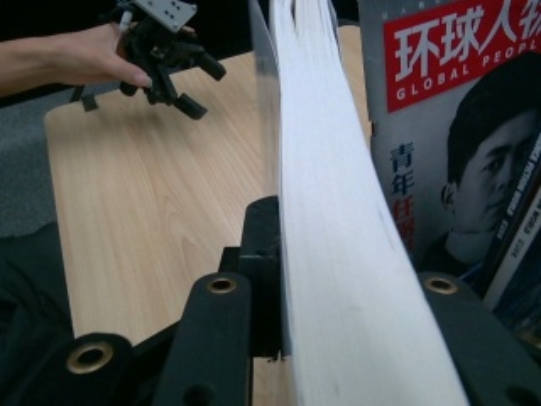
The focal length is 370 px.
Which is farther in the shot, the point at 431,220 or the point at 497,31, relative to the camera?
the point at 431,220

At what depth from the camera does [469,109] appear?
0.769 feet

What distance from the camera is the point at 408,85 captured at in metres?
0.206

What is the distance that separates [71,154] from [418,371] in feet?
1.839

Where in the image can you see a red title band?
(452, 70)

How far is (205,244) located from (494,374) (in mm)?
373

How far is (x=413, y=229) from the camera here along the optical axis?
0.263 meters

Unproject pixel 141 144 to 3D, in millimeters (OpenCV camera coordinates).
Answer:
(-184, -83, 526)

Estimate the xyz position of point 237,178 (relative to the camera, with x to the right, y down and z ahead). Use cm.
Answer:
(-4.2, -3.2, 47.4)

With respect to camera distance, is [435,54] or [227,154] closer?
[435,54]

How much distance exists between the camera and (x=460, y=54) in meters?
0.211

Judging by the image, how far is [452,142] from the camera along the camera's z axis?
0.241 metres

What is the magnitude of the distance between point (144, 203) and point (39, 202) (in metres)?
1.069

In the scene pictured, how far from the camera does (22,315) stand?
0.415 metres

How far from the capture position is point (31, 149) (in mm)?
1482

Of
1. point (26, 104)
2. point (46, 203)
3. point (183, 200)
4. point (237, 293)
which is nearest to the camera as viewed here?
point (237, 293)

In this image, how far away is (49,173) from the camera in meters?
1.389

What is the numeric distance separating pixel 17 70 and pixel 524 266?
0.550 metres
